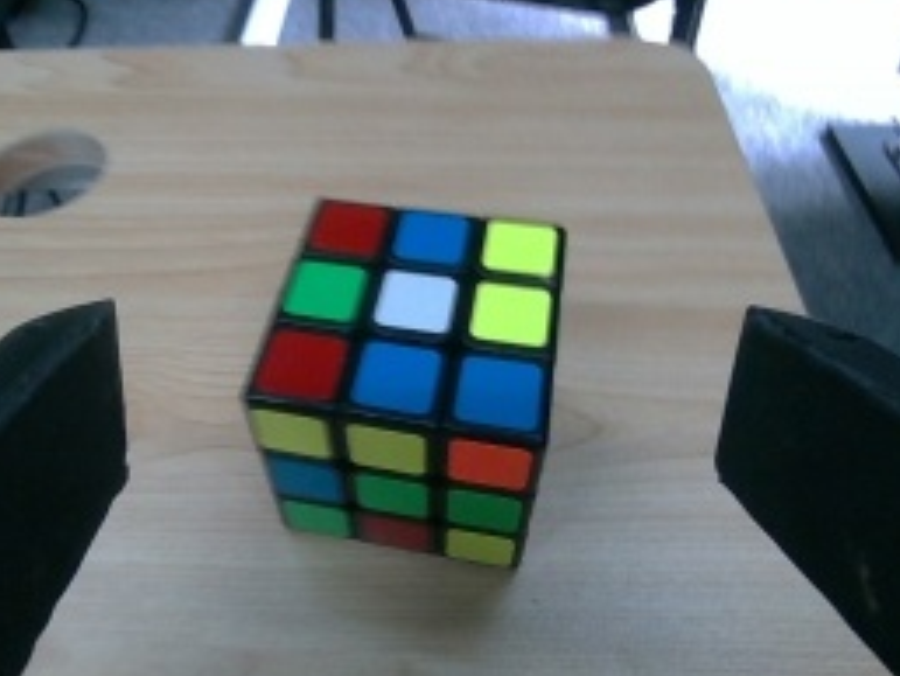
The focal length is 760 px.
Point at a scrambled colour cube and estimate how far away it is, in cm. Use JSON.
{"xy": [400, 380], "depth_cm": 14.0}
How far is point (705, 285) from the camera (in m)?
0.22
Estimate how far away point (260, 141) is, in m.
0.28
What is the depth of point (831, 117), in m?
1.24
